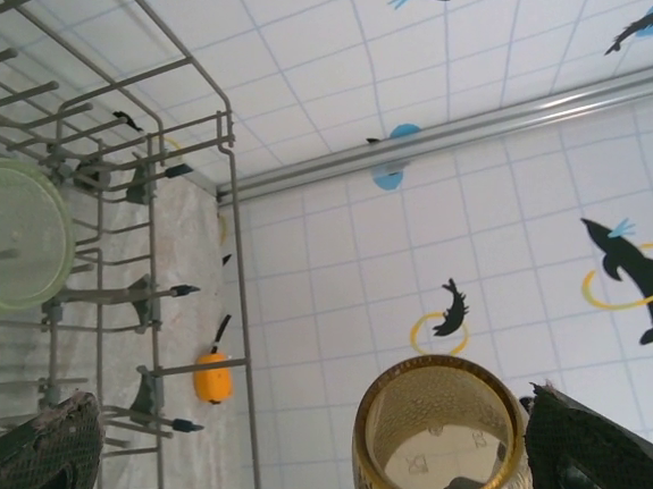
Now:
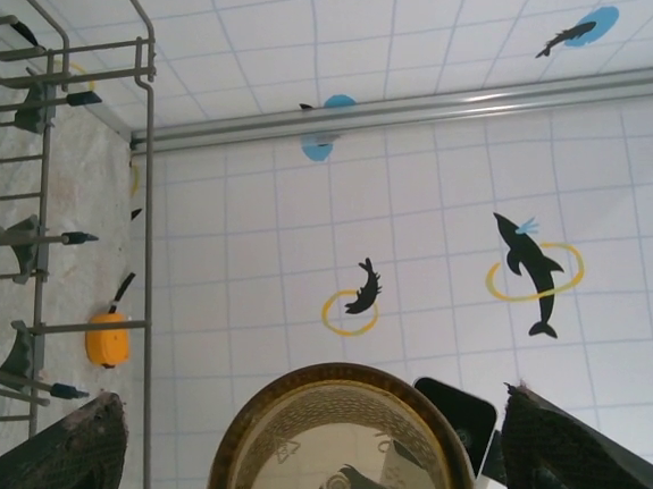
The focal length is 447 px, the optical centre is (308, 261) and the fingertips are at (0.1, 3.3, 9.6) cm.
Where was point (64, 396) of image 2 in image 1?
[183, 430]
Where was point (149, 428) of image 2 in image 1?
[257, 460]
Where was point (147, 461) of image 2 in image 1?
out of view
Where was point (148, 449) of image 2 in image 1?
[258, 481]
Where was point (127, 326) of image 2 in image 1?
[229, 364]
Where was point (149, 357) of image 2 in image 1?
[251, 392]
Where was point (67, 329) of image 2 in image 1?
[180, 370]
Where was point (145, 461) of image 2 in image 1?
out of view
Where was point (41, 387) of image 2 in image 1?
[164, 422]
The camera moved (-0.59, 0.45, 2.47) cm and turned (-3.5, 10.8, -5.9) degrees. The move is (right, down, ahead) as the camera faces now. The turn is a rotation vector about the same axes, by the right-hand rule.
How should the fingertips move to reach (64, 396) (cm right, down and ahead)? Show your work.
Match in image 1: (183, 430)
Lens distortion: small
Corrected for the turn = (183, 430) rotated by (3.5, -10.8, 5.9) degrees = (73, 392)
Parallax in x = 73 - 64 = 9 px, too small to triangulate
Depth by eye ≈ 28.1 cm
Right of the camera ≈ -15.6 cm
Down from the camera ≈ 8.6 cm
From the fingertips = (right, down, depth) - fingertips = (-15.6, 8.6, 28.1) - (0.1, 3.3, 9.6) = (-15.7, 5.3, 18.5) cm
Would closing now pinch that exact spot? no
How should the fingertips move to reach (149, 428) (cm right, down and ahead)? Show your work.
Match in image 1: (257, 460)
Lens distortion: small
Corrected for the turn = (257, 460) rotated by (3.5, -10.8, 5.9) degrees = (152, 425)
Parallax in x = 152 - 149 = 3 px, too small to triangulate
Depth by eye ≈ 28.5 cm
Right of the camera ≈ -10.3 cm
Down from the camera ≈ 10.7 cm
From the fingertips = (right, down, depth) - fingertips = (-10.3, 10.7, 28.5) - (0.1, 3.3, 9.6) = (-10.4, 7.4, 18.9) cm
Would closing now pinch that exact spot? no
